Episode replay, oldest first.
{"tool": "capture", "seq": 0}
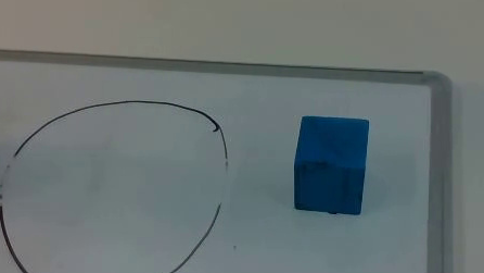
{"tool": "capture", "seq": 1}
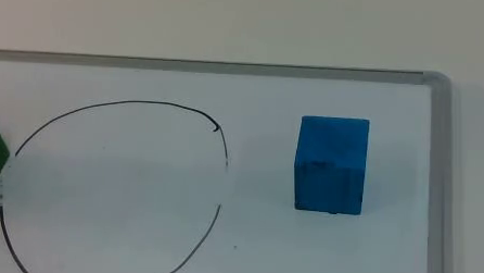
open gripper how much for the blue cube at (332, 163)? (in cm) 4.7 cm
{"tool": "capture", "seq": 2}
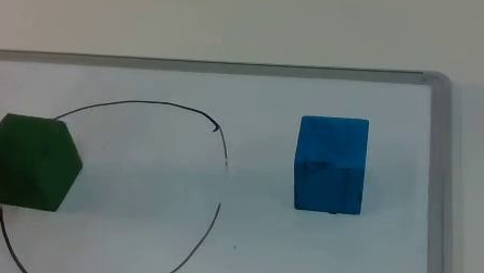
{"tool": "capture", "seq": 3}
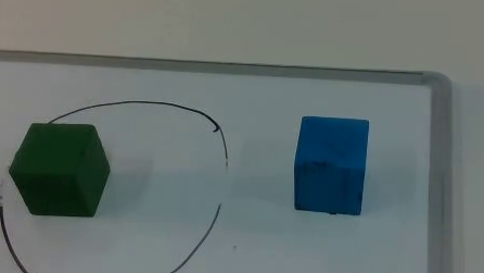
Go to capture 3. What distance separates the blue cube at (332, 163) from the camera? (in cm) 44.3 cm
